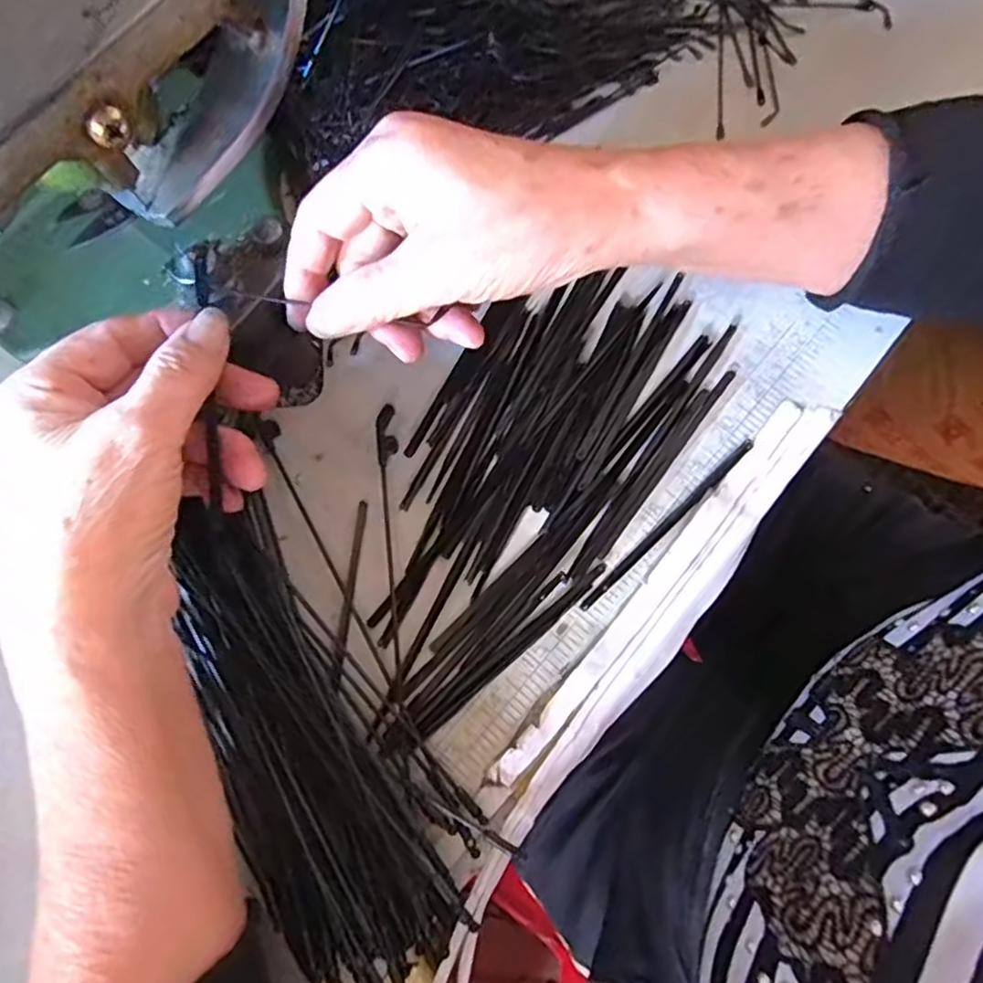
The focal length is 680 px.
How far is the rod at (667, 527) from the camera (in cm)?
28.0
